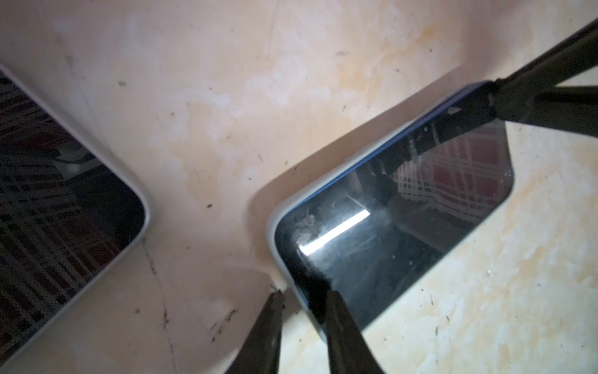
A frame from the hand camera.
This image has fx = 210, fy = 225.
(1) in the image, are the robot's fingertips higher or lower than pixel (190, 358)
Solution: higher
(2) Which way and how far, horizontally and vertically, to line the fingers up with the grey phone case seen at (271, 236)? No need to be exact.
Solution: 13 millimetres to the left, then 30 millimetres up
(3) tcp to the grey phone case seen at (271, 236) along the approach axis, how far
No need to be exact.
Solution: 8 millimetres
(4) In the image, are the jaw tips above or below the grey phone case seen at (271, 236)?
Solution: below
